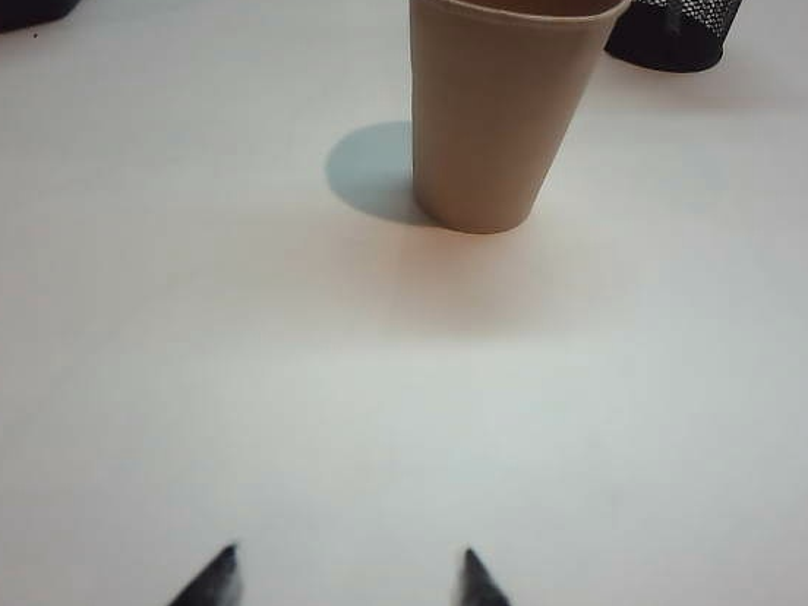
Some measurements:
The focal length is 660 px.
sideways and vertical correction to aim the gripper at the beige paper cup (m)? right by 0.037 m / up by 0.056 m
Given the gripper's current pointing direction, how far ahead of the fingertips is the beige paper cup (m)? 0.152 m
